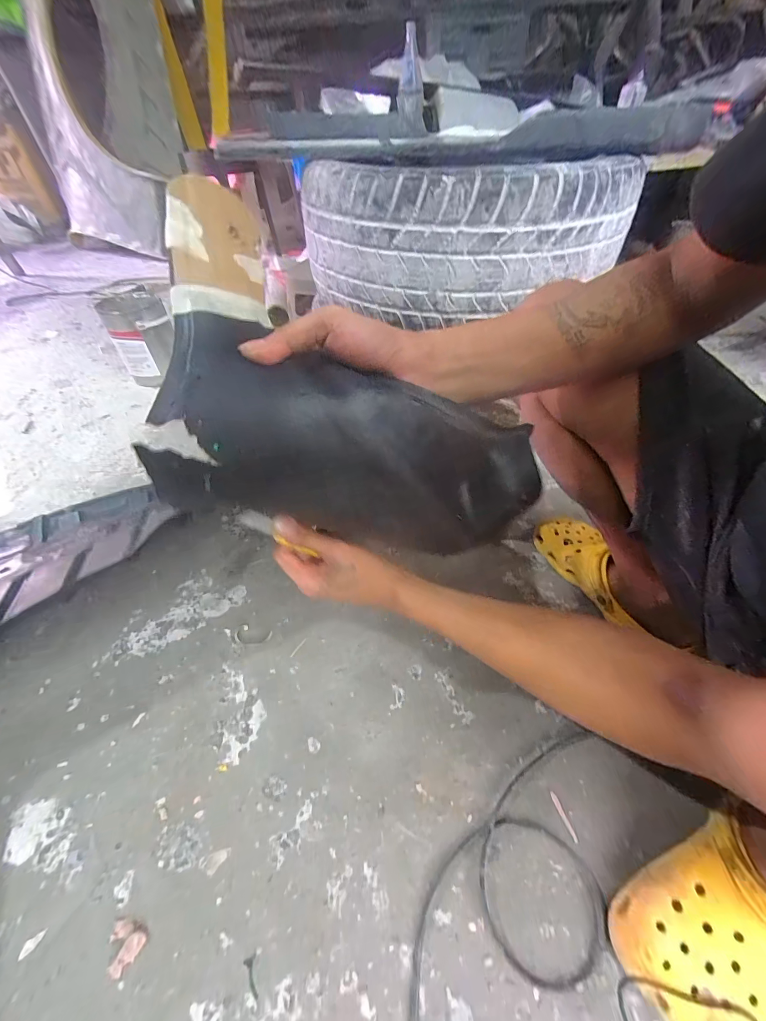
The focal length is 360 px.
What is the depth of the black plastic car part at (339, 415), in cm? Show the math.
Edges: (165, 199), (539, 496)
True size: about 35.5 cm
Size in the image = sqrt((539 - 165)^2 + (496 - 199)^2) = 478 px
Depth = focal length * true size / size in the image = 360 * 35.5 / 478 = 26.7 cm
